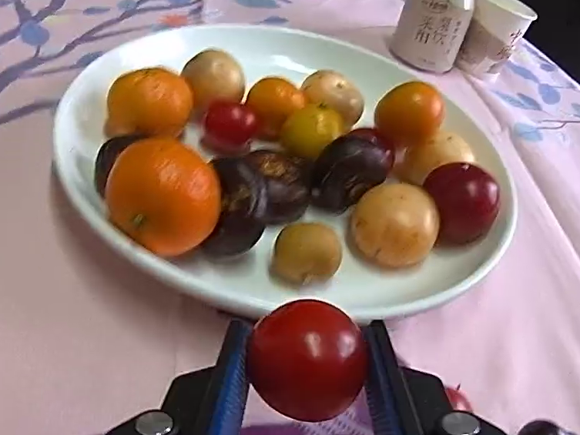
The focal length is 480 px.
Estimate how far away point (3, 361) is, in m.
0.154
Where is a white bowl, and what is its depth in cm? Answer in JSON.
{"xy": [87, 99], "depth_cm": 23.5}
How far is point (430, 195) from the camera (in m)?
0.231
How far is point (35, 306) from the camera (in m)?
0.174
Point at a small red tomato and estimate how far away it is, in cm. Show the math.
Pixel: (464, 193)
Edges: (454, 163), (476, 240)
Span in the image = √((476 - 454)² + (240 - 163)²) = 80 px
True span ≈ 4.0 cm
Distance from the camera = focal length × true span / span in the image = 480 × 4.0 / 80 = 24.0 cm
